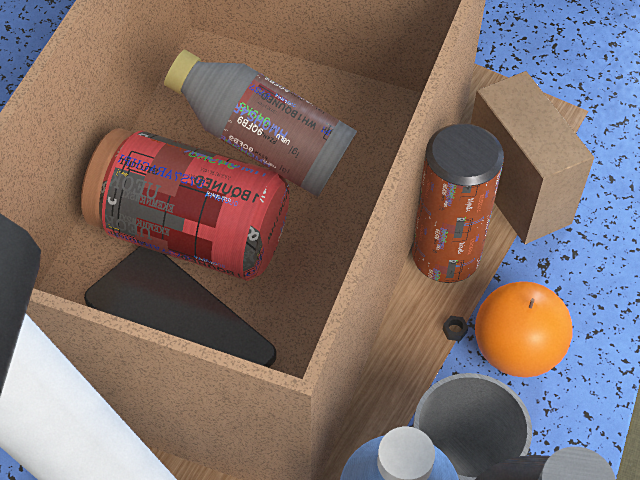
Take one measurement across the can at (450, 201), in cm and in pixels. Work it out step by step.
Real size ≈ 5.0 cm
Edges: (420, 196), (491, 210)
Size in the image = √((491 - 420)² + (210 - 196)²) = 72 px
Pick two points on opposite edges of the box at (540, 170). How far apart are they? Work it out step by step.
Real size ≈ 12.5 cm
Edges: (501, 80), (564, 226)
Size in the image = √((564 - 501)² + (226 - 80)²) = 159 px
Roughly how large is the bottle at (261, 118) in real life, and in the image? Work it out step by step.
Real size ≈ 13.7 cm
Edges: (172, 65), (337, 164)
Size in the image = √((337 - 172)² + (164 - 65)²) = 192 px
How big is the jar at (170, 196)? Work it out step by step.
Real size ≈ 15.1 cm
Edges: (87, 169), (281, 232)
Size in the image = √((281 - 87)² + (232 - 169)²) = 204 px
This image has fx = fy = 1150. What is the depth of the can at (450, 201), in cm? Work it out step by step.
Distance from the camera = focal length × real size / size in the image = 1150 × 5.0 / 72 = 79.9 cm
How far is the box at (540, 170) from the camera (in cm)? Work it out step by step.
Distance from the camera = focal length × real size / size in the image = 1150 × 12.5 / 159 = 90.4 cm
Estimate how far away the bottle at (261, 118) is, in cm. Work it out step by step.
Distance from the camera = focal length × real size / size in the image = 1150 × 13.7 / 192 = 82.1 cm
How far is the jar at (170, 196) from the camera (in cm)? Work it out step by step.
Distance from the camera = focal length × real size / size in the image = 1150 × 15.1 / 204 = 85.1 cm
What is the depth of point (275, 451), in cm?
72.6
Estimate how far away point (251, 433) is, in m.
0.716
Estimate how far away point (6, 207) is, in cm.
78.0
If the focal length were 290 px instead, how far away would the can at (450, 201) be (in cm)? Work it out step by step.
Distance from the camera = focal length × real size / size in the image = 290 × 5.0 / 72 = 20.1 cm
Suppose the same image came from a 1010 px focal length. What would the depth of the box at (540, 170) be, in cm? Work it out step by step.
Distance from the camera = focal length × real size / size in the image = 1010 × 12.5 / 159 = 79.4 cm
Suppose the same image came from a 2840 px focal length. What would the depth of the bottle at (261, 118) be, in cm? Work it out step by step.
Distance from the camera = focal length × real size / size in the image = 2840 × 13.7 / 192 = 202.6 cm
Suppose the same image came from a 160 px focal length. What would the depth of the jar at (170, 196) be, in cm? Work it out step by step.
Distance from the camera = focal length × real size / size in the image = 160 × 15.1 / 204 = 11.8 cm
